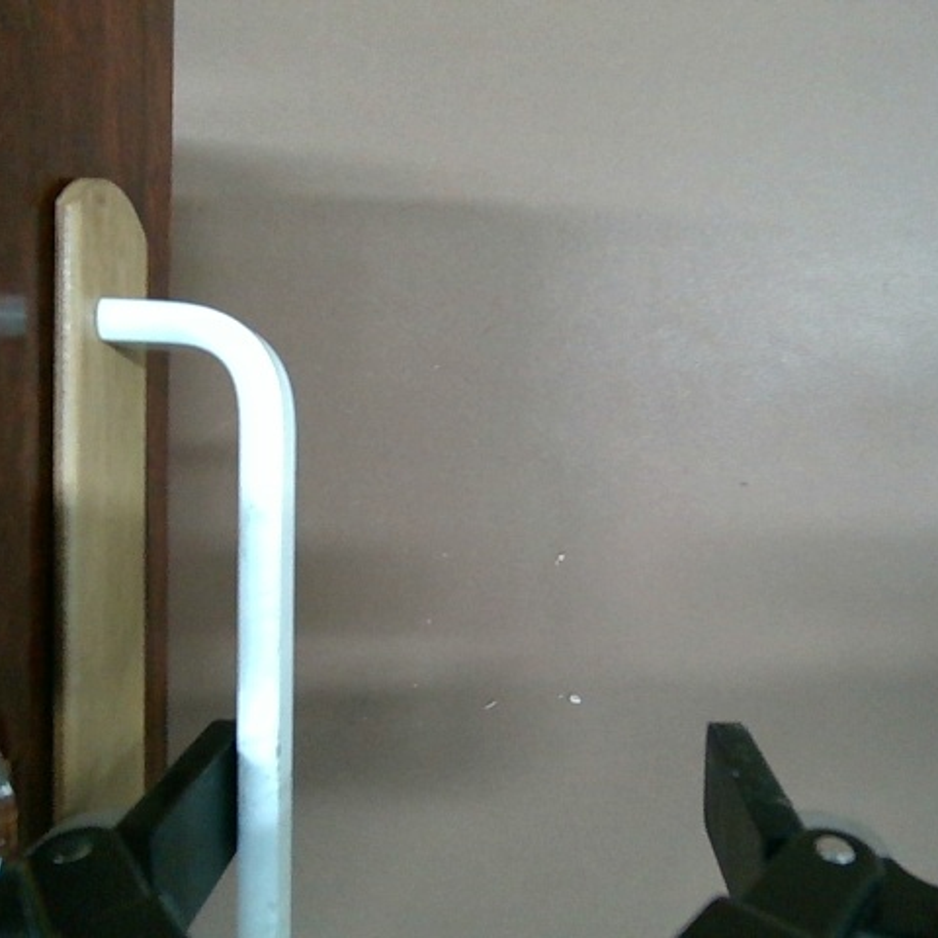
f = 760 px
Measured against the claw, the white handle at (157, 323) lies left.
